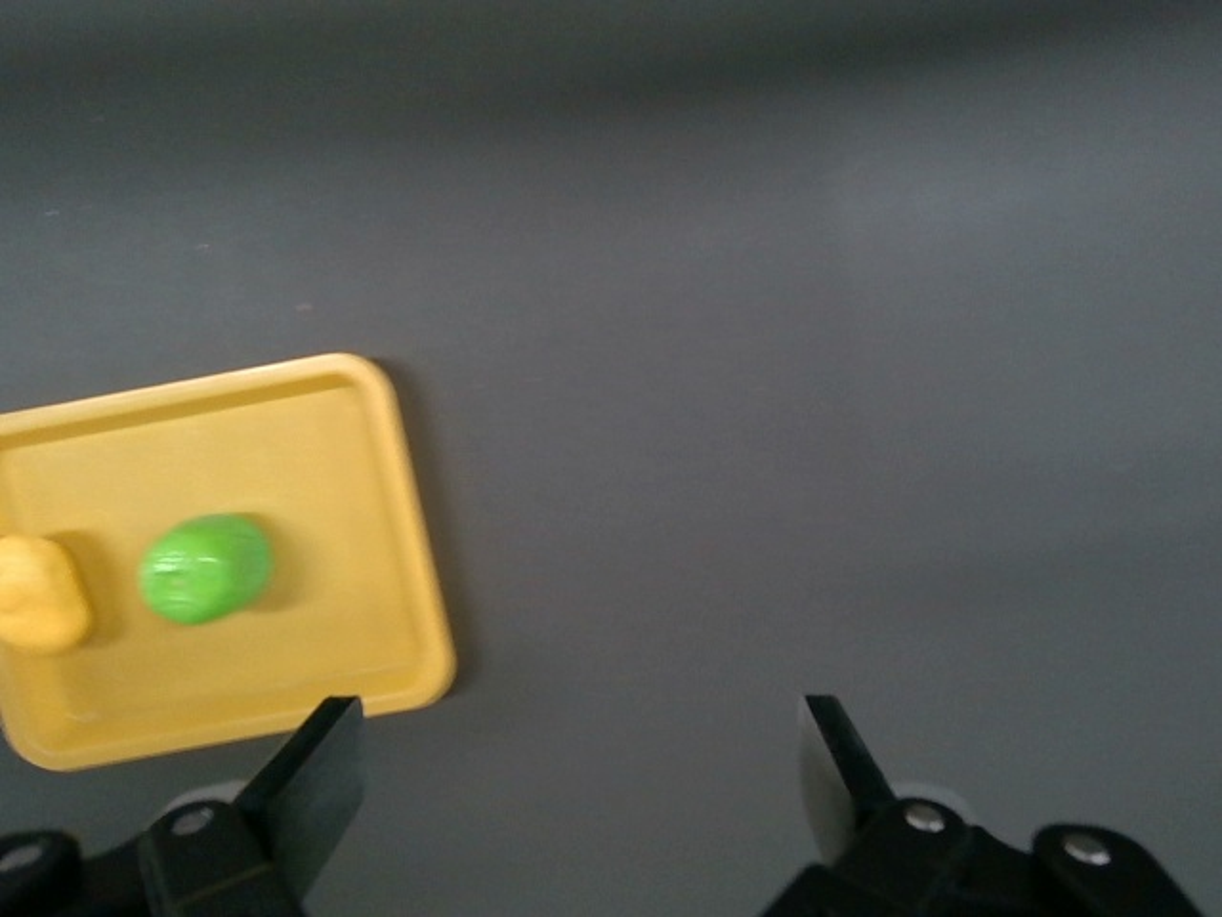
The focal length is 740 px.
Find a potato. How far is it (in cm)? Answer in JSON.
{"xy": [41, 598], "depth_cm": 49.8}
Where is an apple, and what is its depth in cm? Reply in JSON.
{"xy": [205, 570], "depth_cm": 47.6}
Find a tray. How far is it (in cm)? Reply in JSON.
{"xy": [344, 574], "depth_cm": 54.3}
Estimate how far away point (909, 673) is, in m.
0.575
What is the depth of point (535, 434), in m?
0.534
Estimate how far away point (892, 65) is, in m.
0.507
